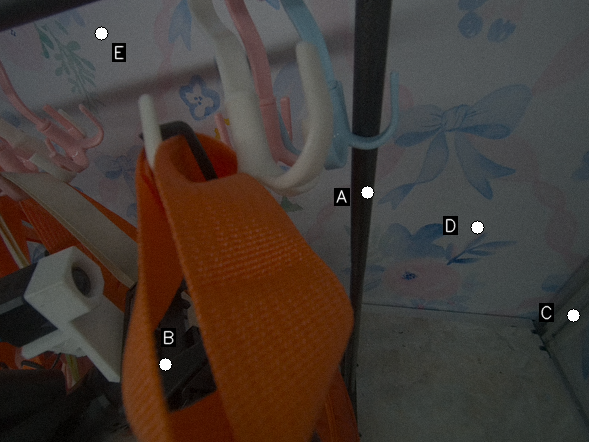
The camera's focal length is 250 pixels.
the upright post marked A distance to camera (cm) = 16.8
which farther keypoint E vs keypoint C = keypoint C
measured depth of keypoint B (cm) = 15.5
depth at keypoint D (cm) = 43.1
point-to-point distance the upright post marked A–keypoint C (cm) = 55.5
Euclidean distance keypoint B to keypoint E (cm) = 42.7
